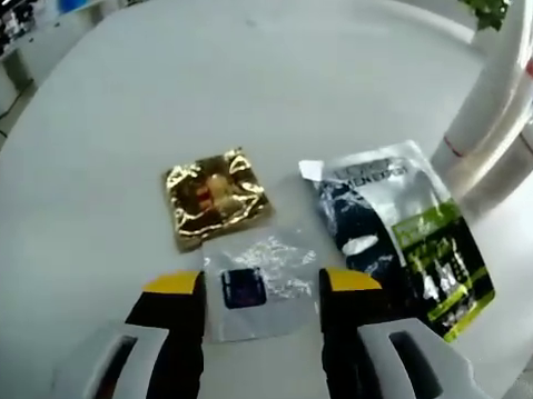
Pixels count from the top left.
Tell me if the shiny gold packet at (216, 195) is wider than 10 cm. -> no
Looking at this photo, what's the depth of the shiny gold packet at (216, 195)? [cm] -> It's about 15.5 cm away.
